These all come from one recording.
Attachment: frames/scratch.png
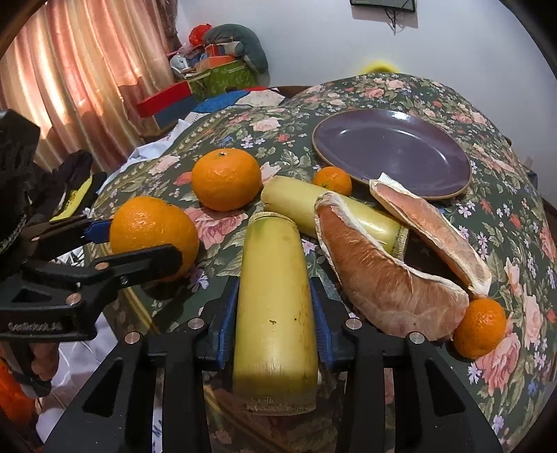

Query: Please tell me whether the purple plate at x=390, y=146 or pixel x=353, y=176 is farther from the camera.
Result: the purple plate at x=390, y=146
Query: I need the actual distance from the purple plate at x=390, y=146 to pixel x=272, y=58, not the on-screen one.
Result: approximately 63.5in
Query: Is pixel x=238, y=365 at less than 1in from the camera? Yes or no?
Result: no
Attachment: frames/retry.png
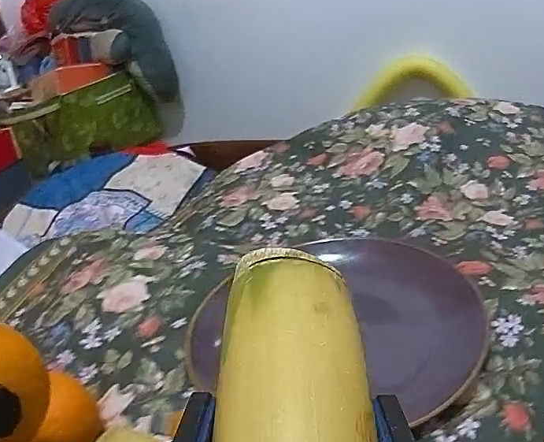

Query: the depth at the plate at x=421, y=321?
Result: approximately 11.9in
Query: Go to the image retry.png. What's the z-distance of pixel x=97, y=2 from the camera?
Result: approximately 62.2in
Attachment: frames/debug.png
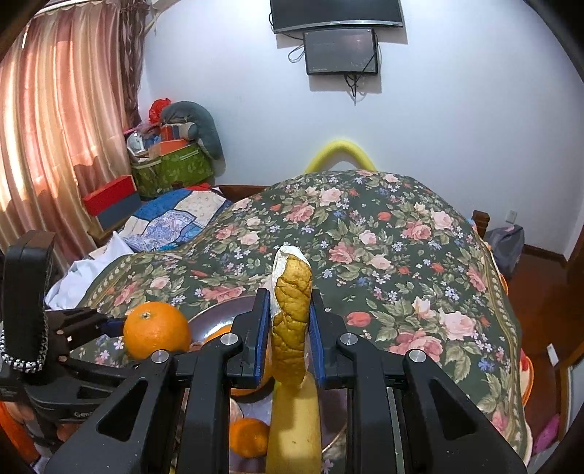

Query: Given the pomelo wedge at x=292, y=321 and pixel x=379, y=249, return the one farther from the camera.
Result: pixel x=379, y=249
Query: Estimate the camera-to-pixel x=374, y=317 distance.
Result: approximately 9.4in
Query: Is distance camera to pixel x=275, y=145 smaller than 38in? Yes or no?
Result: no
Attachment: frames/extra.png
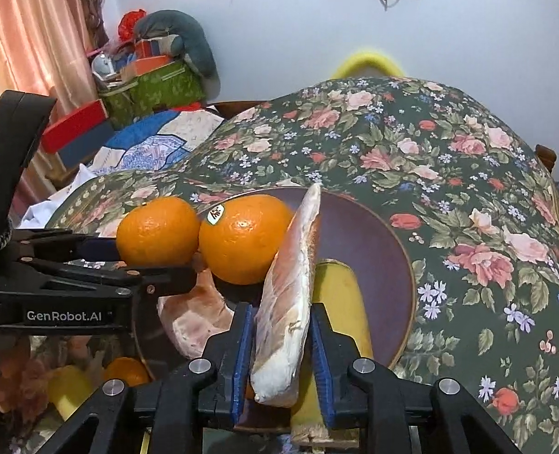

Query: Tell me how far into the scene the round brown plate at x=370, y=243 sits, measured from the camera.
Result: approximately 7.7in
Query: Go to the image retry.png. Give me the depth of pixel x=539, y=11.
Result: approximately 46.2in
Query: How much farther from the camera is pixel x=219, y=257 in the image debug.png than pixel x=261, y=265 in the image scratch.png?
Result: 12.7in
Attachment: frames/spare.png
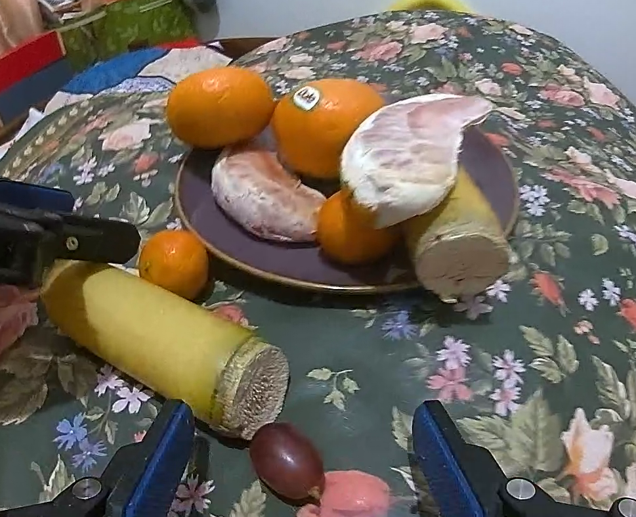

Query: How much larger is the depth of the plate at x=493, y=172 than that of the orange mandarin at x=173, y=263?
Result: approximately 2.2in
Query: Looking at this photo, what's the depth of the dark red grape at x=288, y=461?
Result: approximately 4.2in
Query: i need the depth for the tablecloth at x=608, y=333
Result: approximately 6.1in
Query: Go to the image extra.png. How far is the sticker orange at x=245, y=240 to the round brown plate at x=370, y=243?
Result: approximately 3.6in
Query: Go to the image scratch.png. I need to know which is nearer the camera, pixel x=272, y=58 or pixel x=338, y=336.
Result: pixel x=338, y=336
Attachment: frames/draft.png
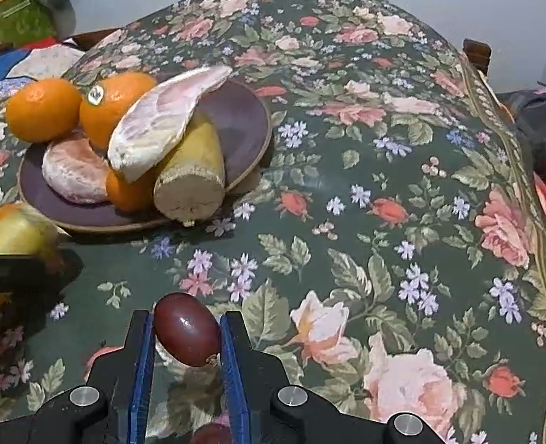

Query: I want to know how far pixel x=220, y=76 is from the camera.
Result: approximately 8.9in
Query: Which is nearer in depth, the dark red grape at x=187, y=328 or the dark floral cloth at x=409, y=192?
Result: the dark red grape
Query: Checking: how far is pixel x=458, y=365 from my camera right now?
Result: approximately 6.6in
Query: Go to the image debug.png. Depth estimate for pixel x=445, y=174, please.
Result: approximately 41.2in
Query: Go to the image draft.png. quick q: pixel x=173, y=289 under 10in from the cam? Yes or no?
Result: yes
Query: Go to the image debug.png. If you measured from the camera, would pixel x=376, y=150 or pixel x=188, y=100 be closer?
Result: pixel x=376, y=150
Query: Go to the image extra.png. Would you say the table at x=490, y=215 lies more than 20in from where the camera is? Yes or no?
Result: no
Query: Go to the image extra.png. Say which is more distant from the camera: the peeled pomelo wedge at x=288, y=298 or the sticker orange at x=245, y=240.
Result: the sticker orange
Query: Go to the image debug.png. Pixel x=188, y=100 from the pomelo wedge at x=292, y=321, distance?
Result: approximately 74.4in
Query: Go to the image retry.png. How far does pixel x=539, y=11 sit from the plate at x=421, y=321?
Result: approximately 51.2in
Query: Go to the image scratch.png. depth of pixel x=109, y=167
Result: approximately 46.1in
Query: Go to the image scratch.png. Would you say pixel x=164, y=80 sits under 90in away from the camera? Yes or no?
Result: yes
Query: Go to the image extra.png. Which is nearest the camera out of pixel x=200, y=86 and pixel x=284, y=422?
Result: pixel x=284, y=422
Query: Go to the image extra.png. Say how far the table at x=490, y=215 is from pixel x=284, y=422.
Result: approximately 10.7in
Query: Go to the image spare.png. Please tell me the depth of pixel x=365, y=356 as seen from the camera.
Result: approximately 5.8in
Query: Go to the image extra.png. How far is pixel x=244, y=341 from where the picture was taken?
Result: approximately 3.5in
